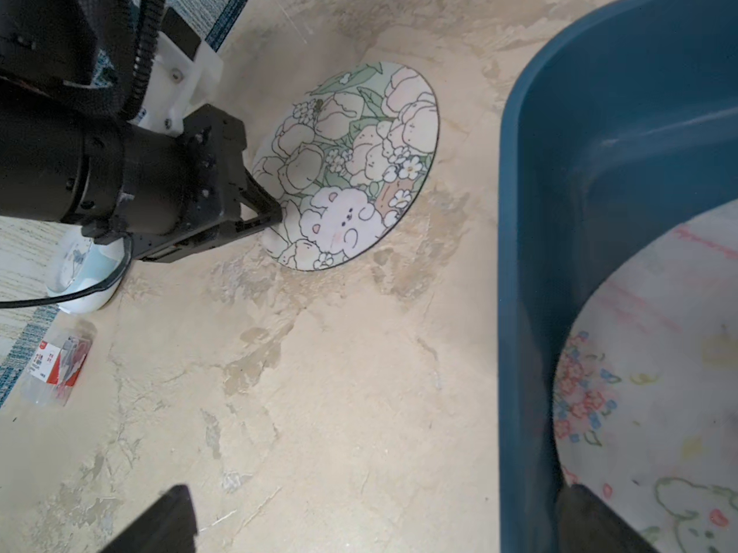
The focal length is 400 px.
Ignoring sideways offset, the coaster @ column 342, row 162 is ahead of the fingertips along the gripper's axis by 27 centimeters.
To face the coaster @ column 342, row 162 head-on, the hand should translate 3 centimeters to the left and 3 centimeters up.
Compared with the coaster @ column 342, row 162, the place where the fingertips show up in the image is lower.
